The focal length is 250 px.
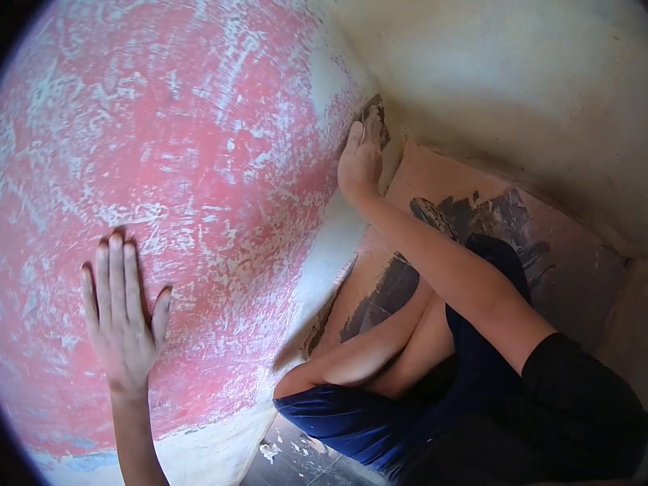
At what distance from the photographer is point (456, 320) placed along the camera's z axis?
371 millimetres

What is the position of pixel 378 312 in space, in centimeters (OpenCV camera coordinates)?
(13.6, 17.6, 60.5)

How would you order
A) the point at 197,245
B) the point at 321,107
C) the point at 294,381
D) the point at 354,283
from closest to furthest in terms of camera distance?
the point at 197,245
the point at 321,107
the point at 294,381
the point at 354,283

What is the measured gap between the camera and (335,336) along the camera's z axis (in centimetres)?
65.0

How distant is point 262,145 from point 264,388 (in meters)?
0.573

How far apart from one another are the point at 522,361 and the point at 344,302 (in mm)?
485

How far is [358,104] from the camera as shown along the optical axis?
376mm

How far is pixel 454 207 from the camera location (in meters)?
0.530

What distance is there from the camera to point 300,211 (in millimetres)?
400

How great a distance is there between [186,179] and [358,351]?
45.2cm

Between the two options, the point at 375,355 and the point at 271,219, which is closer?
the point at 271,219

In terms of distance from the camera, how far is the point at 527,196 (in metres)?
0.427

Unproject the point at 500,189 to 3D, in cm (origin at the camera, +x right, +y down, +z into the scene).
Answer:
(41.0, -12.7, 46.7)

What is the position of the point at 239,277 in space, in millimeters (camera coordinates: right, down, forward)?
(-126, 50, 353)

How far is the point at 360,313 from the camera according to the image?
62.4 centimetres

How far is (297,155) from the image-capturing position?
0.337 meters

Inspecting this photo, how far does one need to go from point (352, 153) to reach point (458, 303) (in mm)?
272

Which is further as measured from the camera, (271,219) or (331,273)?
(331,273)

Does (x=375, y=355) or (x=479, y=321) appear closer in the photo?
(x=479, y=321)

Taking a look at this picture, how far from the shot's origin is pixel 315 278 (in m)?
0.530

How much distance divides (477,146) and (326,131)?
0.306 m

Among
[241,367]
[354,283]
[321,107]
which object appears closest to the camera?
[321,107]

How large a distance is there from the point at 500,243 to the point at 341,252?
34.3 cm
